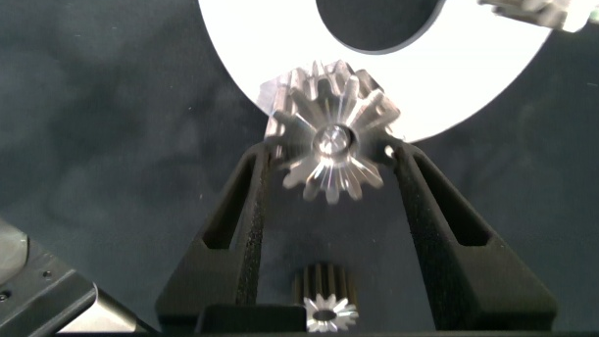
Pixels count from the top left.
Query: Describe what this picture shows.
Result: A gripper with two black fingers is around a shiny toothed metal part, with a white ring behind it and another, smaller toothed part nearby on a dark surface.
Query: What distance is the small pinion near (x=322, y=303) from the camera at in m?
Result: 0.190 m
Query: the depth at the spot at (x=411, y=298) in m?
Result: 0.225 m
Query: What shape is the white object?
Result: It is a flat ring with a round hole in the middle.
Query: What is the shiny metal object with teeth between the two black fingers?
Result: It is a metal gear.
